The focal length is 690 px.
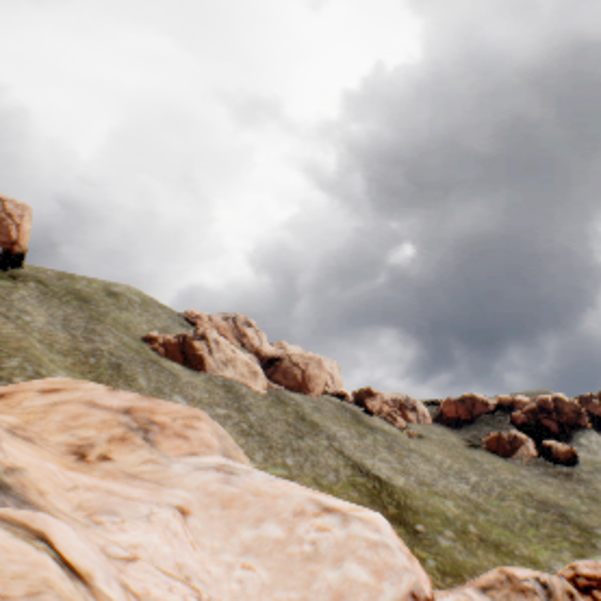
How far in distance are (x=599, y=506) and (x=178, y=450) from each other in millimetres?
67974

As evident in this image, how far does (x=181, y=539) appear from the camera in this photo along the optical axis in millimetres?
18313

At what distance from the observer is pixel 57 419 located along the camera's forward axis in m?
24.9

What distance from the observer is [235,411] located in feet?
273

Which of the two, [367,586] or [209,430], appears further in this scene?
[209,430]

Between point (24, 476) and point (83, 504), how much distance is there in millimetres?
1517

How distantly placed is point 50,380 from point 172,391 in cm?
5263

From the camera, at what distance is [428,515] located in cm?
6550

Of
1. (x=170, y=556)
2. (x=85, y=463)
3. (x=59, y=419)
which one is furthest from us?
(x=59, y=419)

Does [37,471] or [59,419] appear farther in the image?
[59,419]

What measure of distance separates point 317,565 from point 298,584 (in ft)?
2.73

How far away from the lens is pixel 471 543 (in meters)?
61.9

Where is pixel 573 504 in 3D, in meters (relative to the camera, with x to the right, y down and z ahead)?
(30.97, 22.48, 77.18)

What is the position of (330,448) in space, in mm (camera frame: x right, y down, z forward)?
(4091, 15856, 79228)

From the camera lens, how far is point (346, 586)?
59.5 feet

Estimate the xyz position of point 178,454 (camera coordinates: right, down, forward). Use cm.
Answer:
(-365, 481, 2392)

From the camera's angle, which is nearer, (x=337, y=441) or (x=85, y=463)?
(x=85, y=463)

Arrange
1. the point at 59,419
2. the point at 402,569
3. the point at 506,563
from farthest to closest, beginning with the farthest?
the point at 506,563 → the point at 59,419 → the point at 402,569

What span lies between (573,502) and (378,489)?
81.8ft

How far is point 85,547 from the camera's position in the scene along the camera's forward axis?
10.2 m

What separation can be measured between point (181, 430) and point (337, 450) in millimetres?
55556

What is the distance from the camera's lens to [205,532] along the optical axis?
64.1 feet

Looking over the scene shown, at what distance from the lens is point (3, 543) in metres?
8.71
